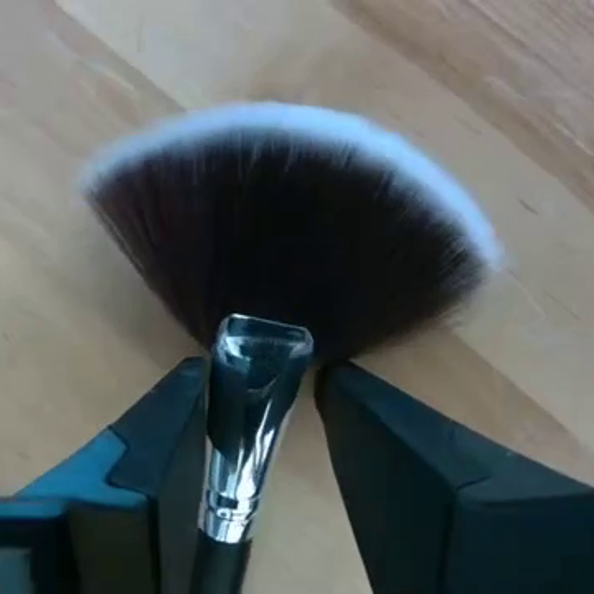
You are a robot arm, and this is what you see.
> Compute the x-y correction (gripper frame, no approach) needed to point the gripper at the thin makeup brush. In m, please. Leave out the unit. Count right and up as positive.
[0.002, 0.033]
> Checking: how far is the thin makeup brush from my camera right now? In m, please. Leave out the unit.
0.089
